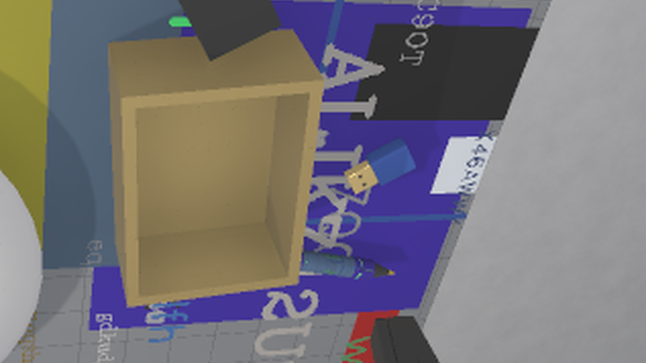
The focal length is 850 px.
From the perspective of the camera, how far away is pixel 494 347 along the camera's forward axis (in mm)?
1904

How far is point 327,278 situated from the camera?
0.43 meters

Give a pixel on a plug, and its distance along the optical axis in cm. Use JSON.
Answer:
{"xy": [382, 166], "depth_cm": 38.7}

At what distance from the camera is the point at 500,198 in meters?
1.62

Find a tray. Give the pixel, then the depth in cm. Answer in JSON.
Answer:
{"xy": [210, 164], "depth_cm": 36.2}

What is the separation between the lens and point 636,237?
181.6 centimetres

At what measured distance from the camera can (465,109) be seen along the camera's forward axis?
0.39 metres

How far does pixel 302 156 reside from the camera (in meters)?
0.33

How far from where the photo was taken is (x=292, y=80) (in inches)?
12.05
